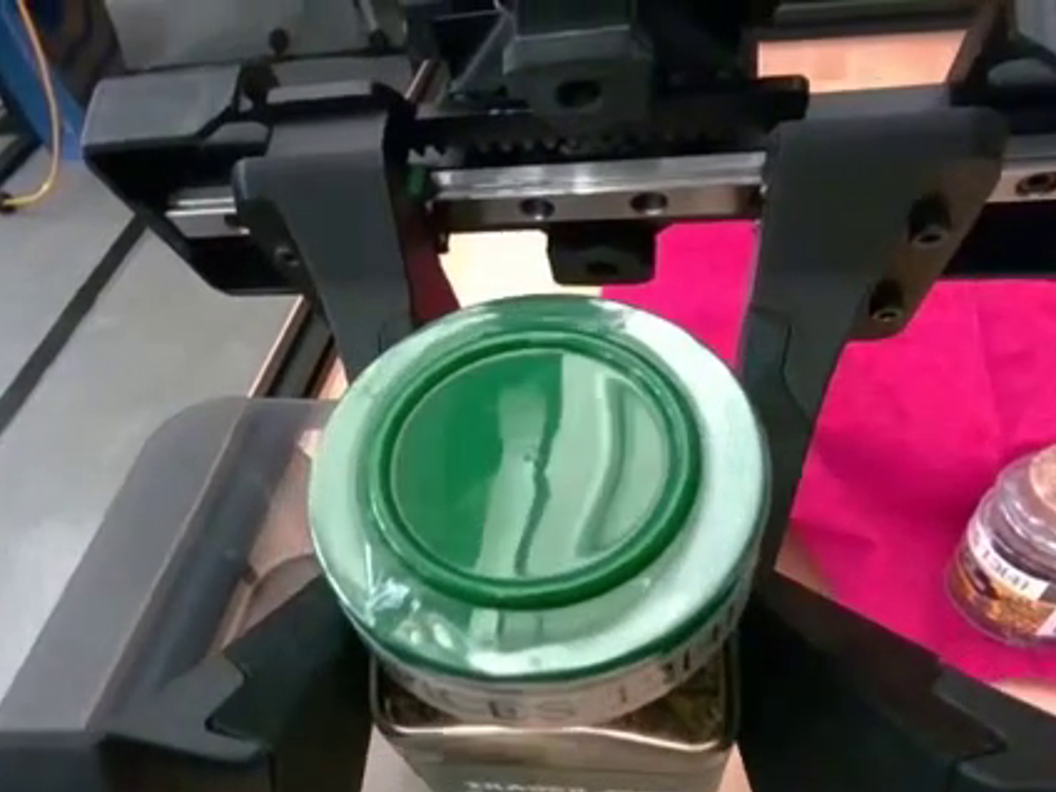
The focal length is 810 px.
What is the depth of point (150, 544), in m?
0.25
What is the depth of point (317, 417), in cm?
27.2
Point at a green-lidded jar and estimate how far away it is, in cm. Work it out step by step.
Position in the image: (539, 474)
Edge pixels: (310, 511), (765, 511)
Size in the image = 765 − 310 = 455 px
True size ≈ 4.5 cm
Depth = focal length × true size ÷ size in the image = 810 × 4.5 ÷ 455 = 8.0 cm
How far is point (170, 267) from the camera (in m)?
2.06
